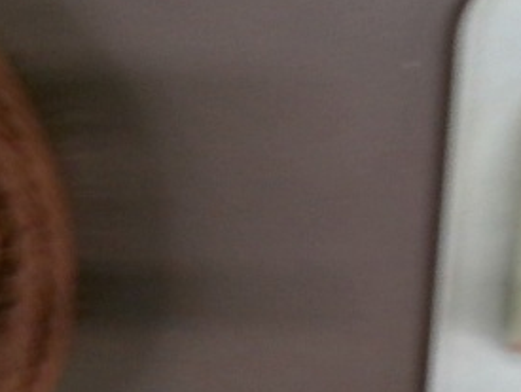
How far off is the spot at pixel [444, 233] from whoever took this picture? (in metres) Depth: 0.352 metres.
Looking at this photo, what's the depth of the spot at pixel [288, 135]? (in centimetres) It's roughly 34.4 centimetres from the lens.
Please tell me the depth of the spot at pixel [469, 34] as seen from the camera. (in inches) I'd estimate 12.9 inches.
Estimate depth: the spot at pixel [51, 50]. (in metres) I'd estimate 0.337 metres.
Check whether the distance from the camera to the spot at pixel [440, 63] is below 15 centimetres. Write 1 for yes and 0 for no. 0
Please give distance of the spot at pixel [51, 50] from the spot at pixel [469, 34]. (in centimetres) 18.5 centimetres
